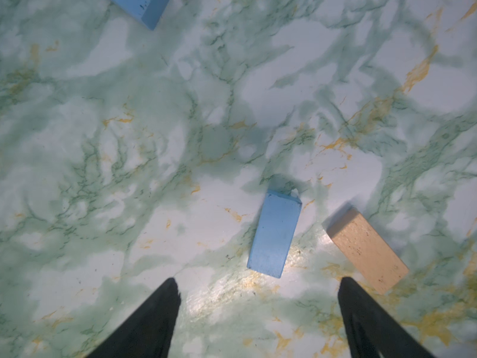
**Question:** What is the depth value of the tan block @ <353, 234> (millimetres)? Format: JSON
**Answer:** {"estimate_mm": 153}

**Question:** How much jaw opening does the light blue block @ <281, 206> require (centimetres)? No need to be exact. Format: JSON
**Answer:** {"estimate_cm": 3}

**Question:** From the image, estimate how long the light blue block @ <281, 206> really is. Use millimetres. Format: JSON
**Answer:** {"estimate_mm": 60}

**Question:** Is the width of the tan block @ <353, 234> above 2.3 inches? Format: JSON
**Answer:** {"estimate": false}

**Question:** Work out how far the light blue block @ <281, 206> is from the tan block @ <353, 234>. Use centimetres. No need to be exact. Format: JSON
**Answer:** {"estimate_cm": 6}

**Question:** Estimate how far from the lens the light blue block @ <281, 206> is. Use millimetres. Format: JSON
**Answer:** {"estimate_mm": 153}

